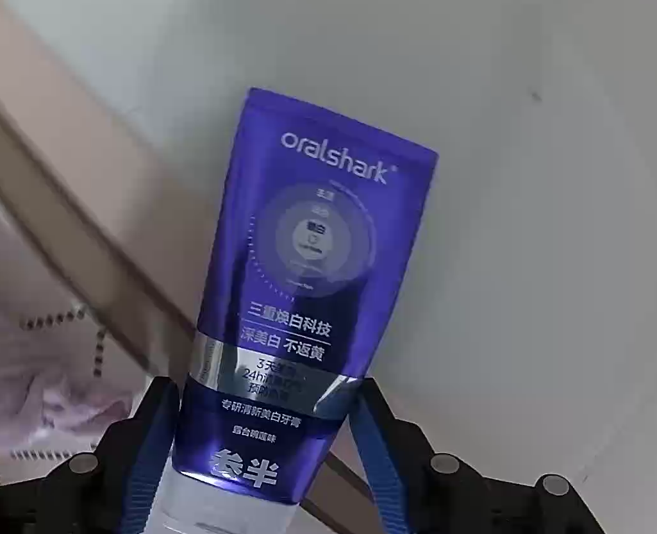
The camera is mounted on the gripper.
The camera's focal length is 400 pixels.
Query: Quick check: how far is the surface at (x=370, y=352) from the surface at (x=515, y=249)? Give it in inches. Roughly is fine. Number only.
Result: 2
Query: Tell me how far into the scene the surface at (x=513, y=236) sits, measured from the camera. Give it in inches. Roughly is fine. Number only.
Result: 4
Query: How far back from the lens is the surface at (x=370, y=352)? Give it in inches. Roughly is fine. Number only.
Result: 4
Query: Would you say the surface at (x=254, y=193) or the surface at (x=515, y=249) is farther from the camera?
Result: surface at (x=515, y=249)
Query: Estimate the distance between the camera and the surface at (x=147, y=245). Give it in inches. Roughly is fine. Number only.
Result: 4
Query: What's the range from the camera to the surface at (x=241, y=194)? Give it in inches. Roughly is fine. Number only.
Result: 3
